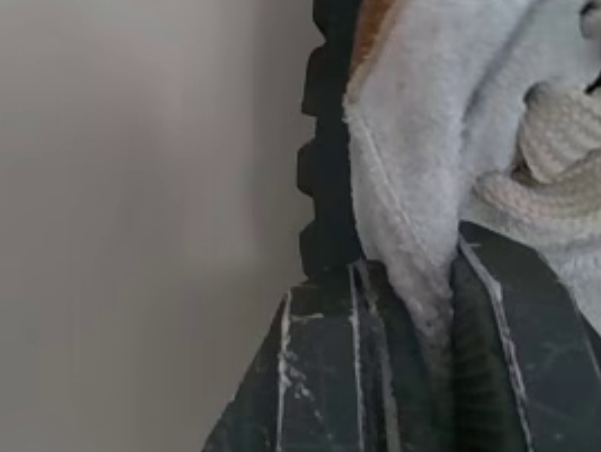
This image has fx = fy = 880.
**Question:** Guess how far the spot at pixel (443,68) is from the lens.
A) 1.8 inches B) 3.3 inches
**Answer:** B)

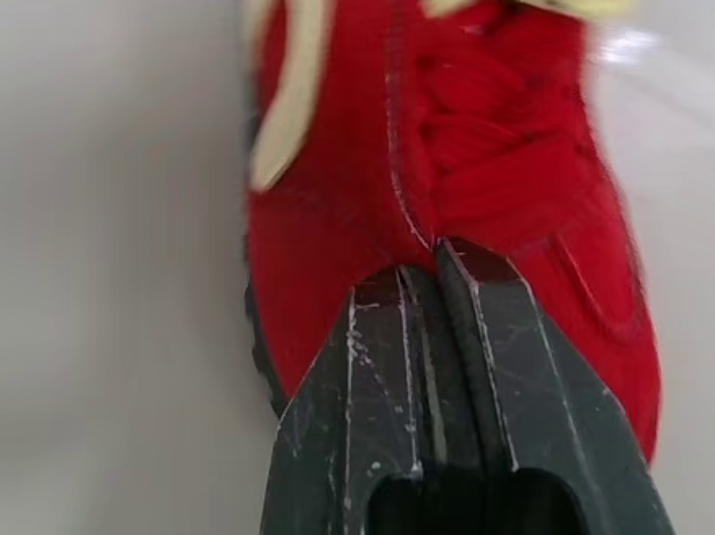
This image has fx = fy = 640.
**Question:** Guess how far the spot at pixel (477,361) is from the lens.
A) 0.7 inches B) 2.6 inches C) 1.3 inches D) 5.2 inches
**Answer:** B)

